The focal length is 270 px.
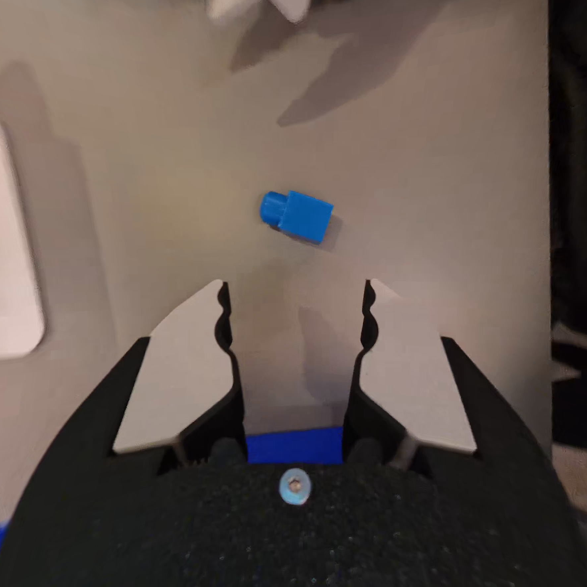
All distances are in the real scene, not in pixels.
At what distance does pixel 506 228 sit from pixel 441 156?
0.089 metres

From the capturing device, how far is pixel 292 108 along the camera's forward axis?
0.790 feet

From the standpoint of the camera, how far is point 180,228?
0.830ft

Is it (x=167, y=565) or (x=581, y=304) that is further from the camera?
(x=581, y=304)

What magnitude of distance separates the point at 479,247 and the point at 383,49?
19.3 centimetres

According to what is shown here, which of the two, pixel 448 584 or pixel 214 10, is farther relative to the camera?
pixel 214 10

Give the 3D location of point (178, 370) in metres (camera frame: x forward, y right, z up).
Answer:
(0.077, -0.033, -0.022)

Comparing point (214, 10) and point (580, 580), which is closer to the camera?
point (580, 580)

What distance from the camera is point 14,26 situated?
241 millimetres

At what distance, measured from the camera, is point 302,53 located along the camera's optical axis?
237 mm

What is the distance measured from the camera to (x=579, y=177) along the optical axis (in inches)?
11.12

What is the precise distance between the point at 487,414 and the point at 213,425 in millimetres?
68

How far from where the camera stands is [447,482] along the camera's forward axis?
51 millimetres

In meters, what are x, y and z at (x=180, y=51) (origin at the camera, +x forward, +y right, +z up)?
(0.239, -0.098, 0.208)

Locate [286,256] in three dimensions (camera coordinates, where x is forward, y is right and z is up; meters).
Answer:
(0.253, -0.007, 0.033)

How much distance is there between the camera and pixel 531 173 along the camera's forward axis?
240 mm

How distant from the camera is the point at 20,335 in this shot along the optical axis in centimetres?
26.1

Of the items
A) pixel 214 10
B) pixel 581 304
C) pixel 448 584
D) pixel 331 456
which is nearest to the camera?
pixel 448 584

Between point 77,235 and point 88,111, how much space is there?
110 mm

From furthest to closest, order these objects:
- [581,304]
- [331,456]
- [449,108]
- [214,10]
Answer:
[581,304], [449,108], [331,456], [214,10]

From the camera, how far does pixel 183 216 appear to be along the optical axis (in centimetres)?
25.2

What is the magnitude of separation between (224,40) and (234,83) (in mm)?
35

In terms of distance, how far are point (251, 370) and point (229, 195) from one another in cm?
16.7
